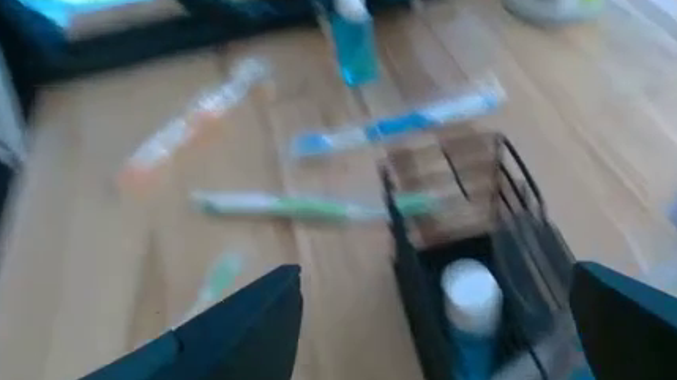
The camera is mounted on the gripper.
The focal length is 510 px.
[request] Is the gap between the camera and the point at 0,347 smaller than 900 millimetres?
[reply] yes
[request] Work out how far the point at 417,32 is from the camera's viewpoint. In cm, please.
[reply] Depth: 54.1 centimetres.
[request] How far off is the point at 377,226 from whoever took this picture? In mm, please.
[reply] I'd estimate 377 millimetres.
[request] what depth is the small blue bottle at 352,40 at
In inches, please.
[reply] Depth: 18.3 inches.
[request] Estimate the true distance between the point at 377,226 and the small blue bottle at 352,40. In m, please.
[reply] My estimate is 0.185 metres.
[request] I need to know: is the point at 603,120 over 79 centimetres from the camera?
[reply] no
